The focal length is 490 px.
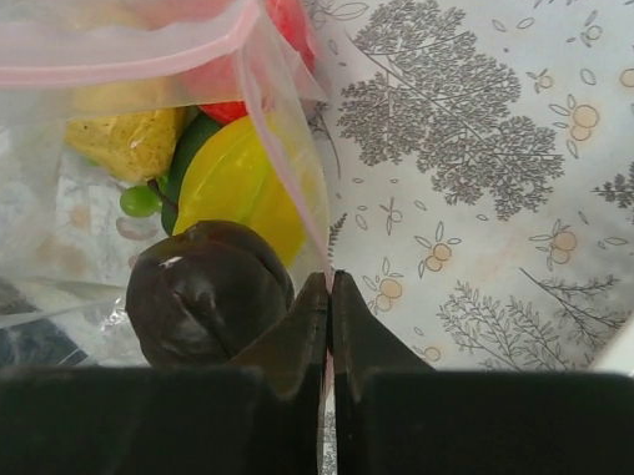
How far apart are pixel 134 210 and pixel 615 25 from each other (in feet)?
0.898

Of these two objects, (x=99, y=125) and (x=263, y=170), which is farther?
(x=99, y=125)

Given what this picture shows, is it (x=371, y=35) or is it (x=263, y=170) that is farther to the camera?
(x=371, y=35)

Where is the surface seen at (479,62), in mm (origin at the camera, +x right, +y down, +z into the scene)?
(81, -87, 236)

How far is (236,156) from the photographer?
20.3 cm

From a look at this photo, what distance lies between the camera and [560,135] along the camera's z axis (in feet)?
0.742

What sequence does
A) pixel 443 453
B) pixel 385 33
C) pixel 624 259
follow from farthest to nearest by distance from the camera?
pixel 385 33 > pixel 624 259 > pixel 443 453

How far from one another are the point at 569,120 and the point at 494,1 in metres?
0.068

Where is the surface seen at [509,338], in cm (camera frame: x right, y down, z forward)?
(10.1, 5.3, 25.4)

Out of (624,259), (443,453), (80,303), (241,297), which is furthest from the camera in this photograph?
(80,303)

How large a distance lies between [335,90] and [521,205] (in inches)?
4.62

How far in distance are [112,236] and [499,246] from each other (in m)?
0.260

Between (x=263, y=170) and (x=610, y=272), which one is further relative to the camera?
(x=610, y=272)

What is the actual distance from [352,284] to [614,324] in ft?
0.557

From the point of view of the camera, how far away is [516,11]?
225 millimetres

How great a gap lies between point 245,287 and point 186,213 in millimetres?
60

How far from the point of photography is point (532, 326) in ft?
0.812

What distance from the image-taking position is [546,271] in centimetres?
24.0

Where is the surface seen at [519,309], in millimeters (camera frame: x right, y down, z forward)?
(104, 37, 249)

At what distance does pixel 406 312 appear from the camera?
0.906 feet

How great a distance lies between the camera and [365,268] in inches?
11.12

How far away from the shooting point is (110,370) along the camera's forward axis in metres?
0.035

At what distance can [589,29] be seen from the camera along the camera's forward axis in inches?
8.40
